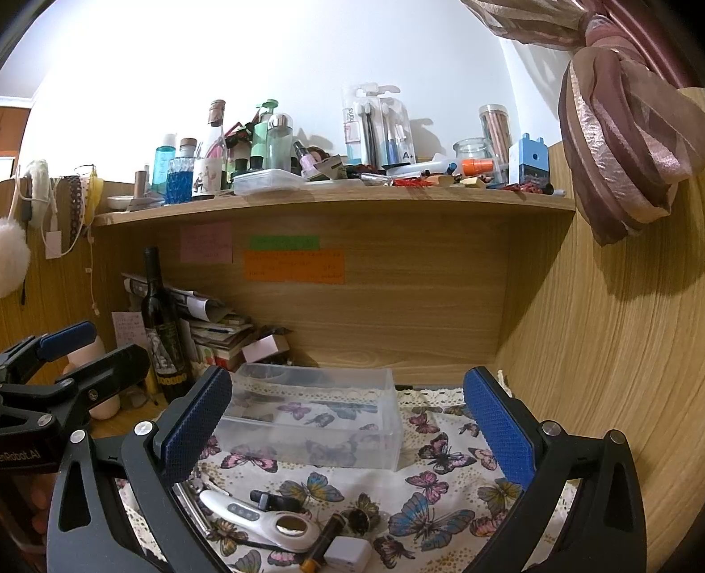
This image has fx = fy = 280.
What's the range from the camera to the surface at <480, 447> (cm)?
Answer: Roughly 32.3 cm.
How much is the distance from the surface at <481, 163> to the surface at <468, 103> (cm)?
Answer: The distance is about 28.0 cm.
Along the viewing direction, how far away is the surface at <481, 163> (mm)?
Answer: Roughly 286 mm.
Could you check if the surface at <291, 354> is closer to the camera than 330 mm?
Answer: nope
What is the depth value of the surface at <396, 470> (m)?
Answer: Somewhere near 0.301 m.
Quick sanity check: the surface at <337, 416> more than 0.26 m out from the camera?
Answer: yep
